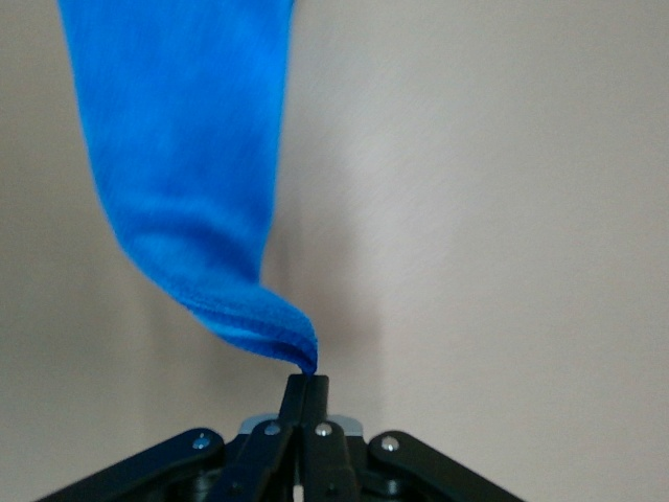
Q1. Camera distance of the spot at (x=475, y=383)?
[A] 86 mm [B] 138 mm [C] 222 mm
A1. [C]

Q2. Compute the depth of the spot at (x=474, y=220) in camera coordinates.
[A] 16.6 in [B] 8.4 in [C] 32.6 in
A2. [B]

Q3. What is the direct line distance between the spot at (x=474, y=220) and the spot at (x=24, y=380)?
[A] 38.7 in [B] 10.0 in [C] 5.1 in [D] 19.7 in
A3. [B]

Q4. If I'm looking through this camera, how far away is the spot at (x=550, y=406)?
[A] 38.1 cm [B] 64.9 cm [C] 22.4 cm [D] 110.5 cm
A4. [C]

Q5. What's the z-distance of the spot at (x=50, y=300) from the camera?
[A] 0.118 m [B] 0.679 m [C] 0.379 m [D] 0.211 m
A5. [D]

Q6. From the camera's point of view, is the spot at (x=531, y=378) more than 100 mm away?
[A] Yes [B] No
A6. [A]

